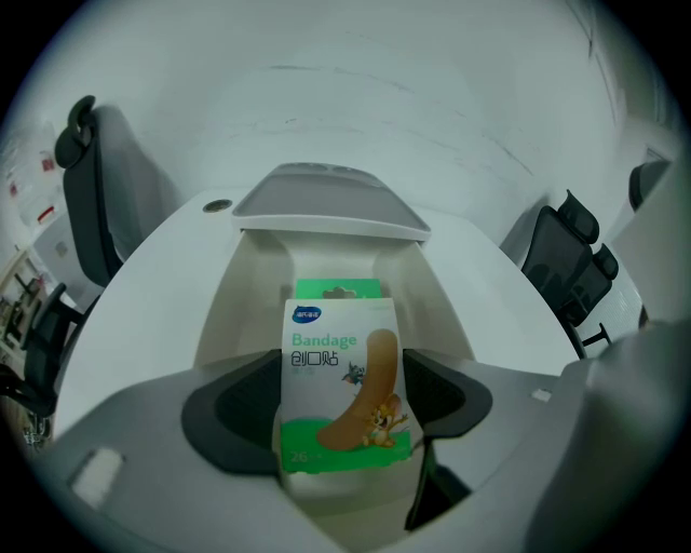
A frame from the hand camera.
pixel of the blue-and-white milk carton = can't see any blue-and-white milk carton
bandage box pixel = (339, 378)
